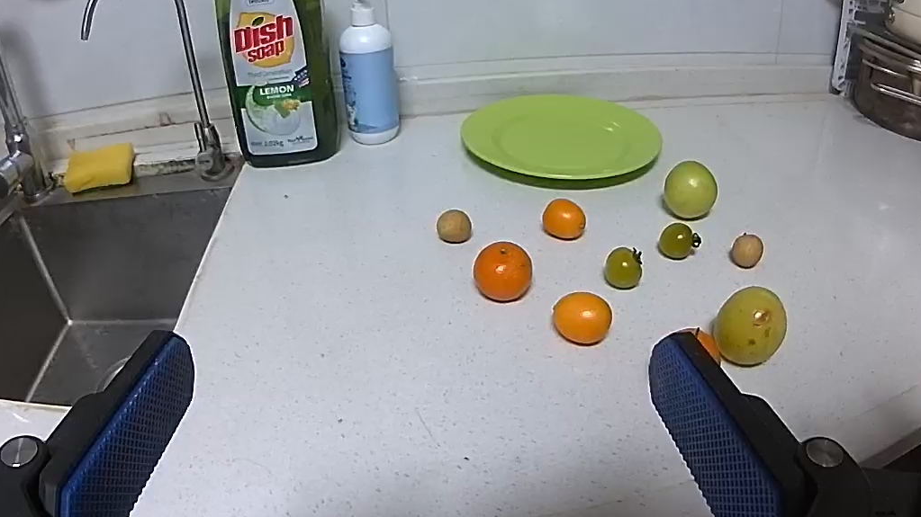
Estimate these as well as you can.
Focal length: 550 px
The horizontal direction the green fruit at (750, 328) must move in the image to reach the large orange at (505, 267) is left.
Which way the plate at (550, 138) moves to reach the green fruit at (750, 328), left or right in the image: right.
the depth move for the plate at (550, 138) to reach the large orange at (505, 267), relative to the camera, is closer
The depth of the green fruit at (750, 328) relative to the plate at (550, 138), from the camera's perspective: closer.
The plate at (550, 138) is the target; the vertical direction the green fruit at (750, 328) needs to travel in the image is up.
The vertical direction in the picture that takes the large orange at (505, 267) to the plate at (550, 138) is up.
